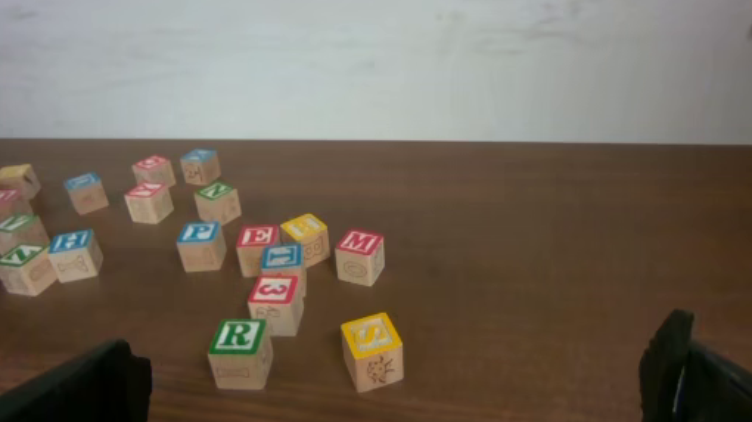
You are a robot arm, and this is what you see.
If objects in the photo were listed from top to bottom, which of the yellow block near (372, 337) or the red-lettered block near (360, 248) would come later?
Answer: The yellow block
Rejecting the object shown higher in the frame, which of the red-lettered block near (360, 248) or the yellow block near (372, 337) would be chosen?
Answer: The yellow block
